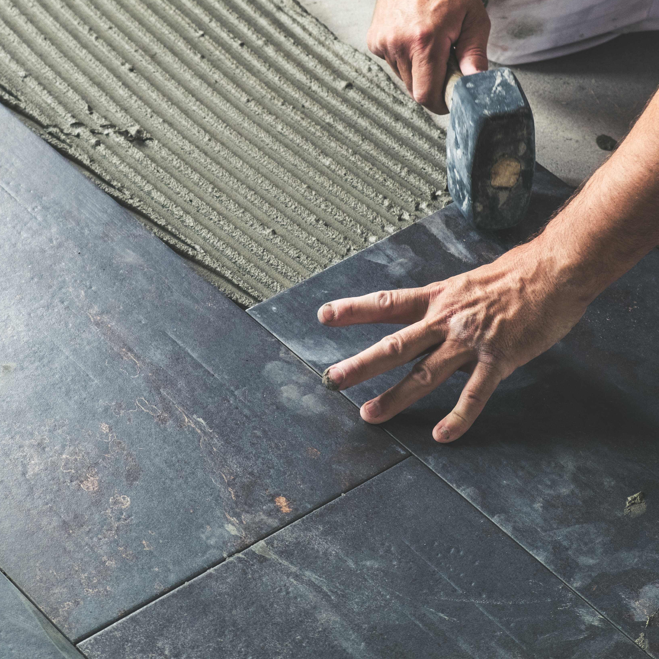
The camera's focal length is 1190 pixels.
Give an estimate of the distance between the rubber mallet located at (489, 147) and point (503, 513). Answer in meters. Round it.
about 0.26 meters
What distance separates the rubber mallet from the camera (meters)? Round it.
about 0.85 meters
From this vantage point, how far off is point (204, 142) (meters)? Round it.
about 1.02 meters
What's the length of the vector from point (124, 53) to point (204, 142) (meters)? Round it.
about 0.14 meters
